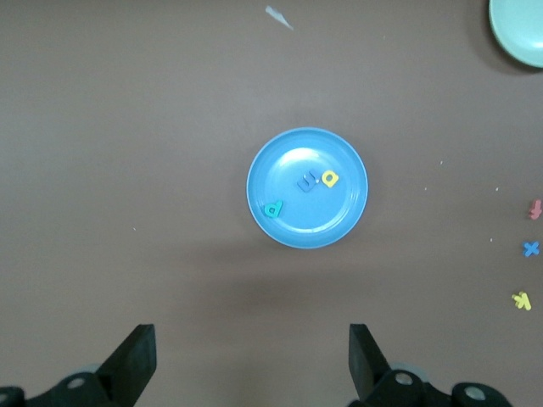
**Question:** Would you say pixel (181,28) lies more than 10 inches from where the camera is? Return a boolean.
**Answer:** True

**Question:** Pixel (76,393) or pixel (501,316): which one is nearer the camera? Answer in a sentence.
**Answer:** Pretty sure it's pixel (76,393).

**Question:** Kindly provide the distance between pixel (181,28) and pixel (76,393). Round it. Tell me briefly.
**Answer:** Just about 22 inches.

**Question:** Depth reading at pixel (169,55)? Round it. Tell me briefly.
**Answer:** Looks like 21 inches.

**Question:** What's the camera's distance to pixel (155,226)? Round it. Tell me briefly.
**Answer:** Somewhere near 22 inches.

**Question:** What's the distance from my viewpoint to pixel (66,306)? Round it. Answer in a sentence.
**Answer:** I'd estimate 23 inches.

